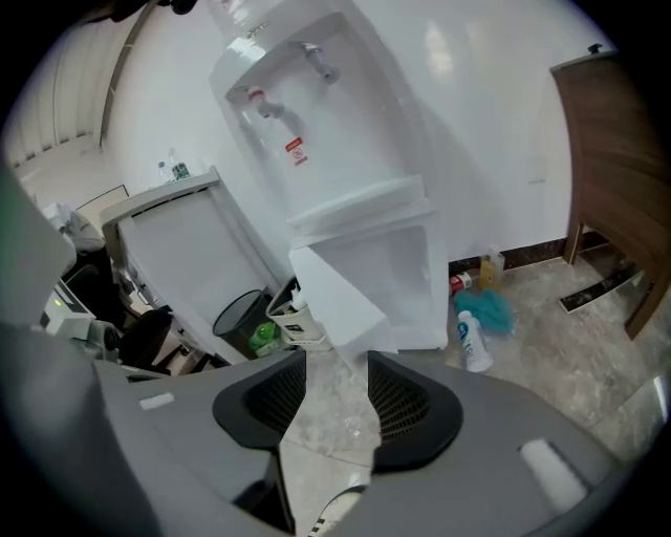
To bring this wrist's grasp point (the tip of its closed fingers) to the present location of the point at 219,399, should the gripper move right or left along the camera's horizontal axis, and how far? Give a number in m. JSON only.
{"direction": "left", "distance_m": 0.038}

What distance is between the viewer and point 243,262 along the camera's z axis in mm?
666

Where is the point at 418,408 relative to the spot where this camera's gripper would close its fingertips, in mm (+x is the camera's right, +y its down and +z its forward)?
(45, 11, -51)

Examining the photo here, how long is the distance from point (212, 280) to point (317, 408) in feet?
1.885

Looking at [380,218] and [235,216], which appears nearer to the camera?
[380,218]

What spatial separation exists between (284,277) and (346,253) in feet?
1.775

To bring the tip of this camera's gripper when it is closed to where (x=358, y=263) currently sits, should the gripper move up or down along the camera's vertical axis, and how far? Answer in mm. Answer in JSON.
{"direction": "up", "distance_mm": 66}

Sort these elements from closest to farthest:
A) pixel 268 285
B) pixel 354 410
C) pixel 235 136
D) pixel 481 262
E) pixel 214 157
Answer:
1. pixel 235 136
2. pixel 354 410
3. pixel 481 262
4. pixel 214 157
5. pixel 268 285

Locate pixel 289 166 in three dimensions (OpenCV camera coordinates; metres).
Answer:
(-0.084, -0.184, 0.245)

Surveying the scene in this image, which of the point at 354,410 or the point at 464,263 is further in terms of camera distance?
the point at 464,263

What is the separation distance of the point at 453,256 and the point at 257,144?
65.2 cm

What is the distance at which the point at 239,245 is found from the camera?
0.655 metres

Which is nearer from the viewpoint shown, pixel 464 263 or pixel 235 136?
pixel 235 136

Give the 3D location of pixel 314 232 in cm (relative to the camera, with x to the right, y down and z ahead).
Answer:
(-4.0, -6.6, 27.0)

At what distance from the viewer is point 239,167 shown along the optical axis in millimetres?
480

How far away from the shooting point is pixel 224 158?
1.542ft

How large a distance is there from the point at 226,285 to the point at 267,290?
0.219 m

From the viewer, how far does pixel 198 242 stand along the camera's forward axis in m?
0.487

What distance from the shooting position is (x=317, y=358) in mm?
515

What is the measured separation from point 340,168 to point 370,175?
1.97 inches

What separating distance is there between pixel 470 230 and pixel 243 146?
2.142 feet

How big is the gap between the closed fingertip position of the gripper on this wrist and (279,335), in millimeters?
524

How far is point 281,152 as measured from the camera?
0.764 ft

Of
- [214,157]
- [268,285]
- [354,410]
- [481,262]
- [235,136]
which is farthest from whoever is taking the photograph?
[268,285]

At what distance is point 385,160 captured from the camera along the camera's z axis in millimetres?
200

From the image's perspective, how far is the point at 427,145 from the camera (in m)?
0.156

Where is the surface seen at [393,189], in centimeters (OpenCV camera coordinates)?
(7.5, -10.7, 19.0)
